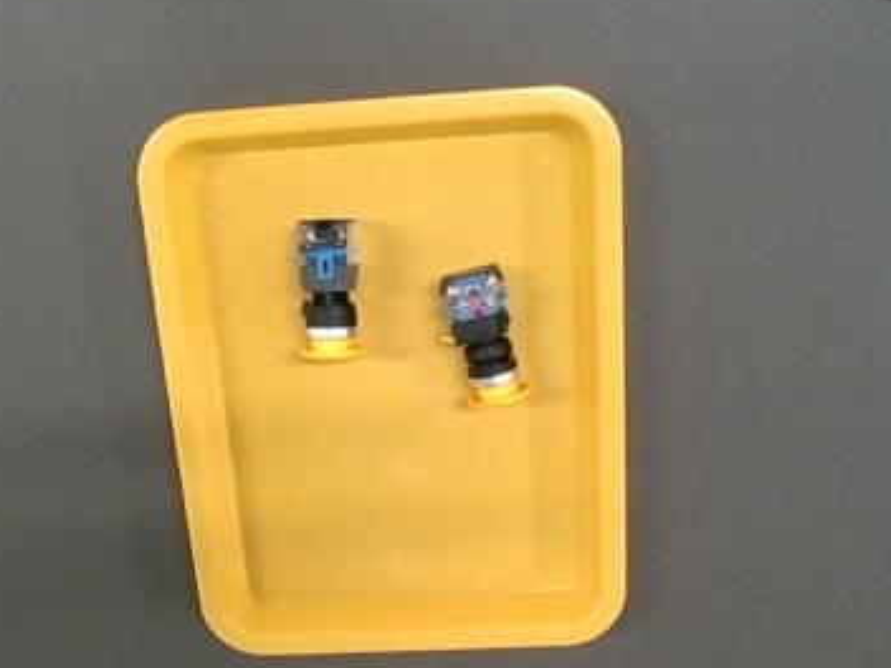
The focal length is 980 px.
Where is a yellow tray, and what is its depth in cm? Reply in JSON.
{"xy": [411, 537], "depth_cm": 62.6}
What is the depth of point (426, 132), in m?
0.55
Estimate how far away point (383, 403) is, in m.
0.60
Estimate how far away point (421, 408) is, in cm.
60.2
